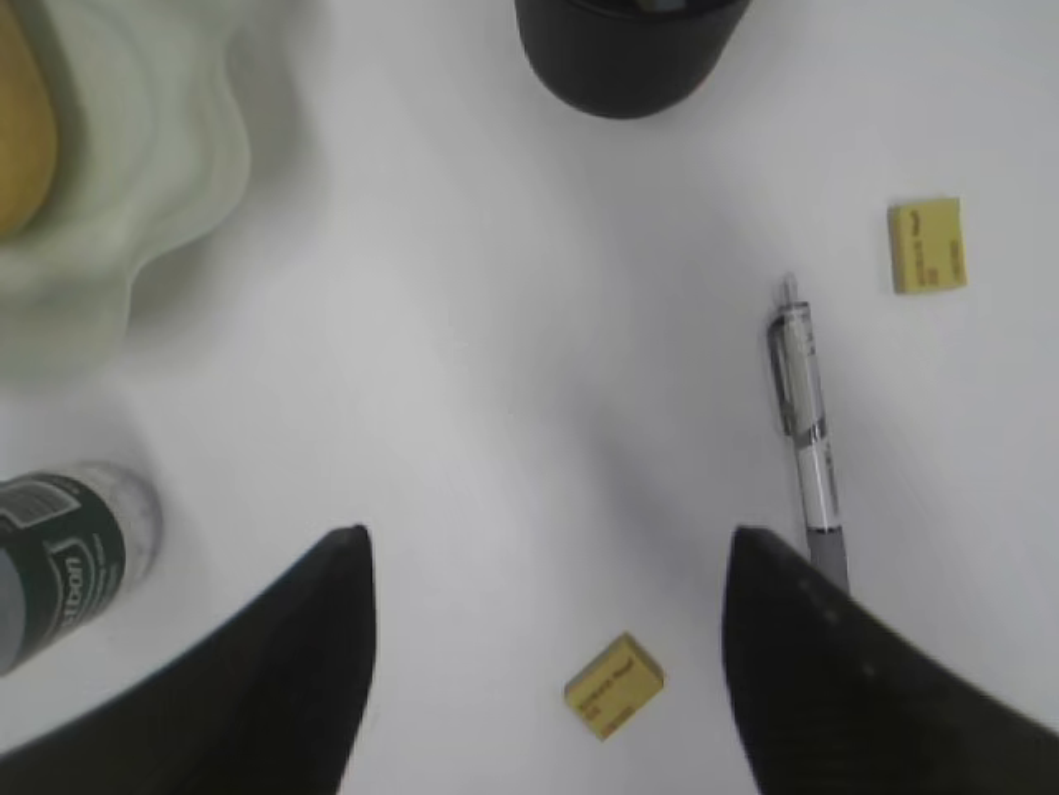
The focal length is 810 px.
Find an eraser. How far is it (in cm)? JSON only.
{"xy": [613, 683], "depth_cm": 30.2}
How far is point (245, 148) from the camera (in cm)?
27.6
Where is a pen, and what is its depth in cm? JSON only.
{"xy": [806, 431], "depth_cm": 29.5}
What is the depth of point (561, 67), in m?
0.27
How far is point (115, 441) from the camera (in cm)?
31.5
